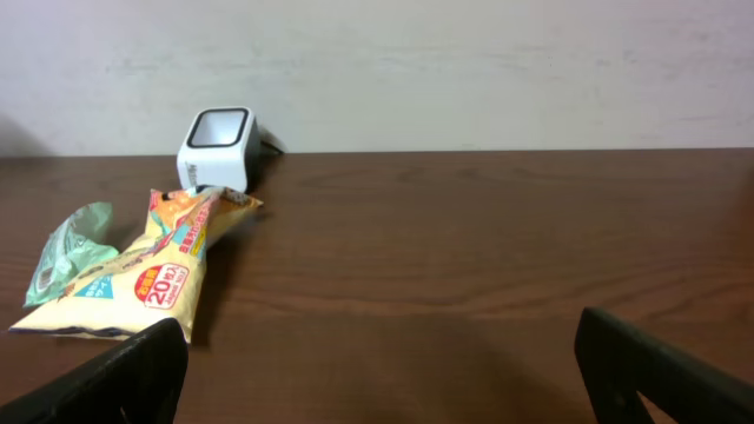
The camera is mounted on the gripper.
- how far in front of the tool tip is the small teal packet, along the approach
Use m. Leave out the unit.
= 0.224
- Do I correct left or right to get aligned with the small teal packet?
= left
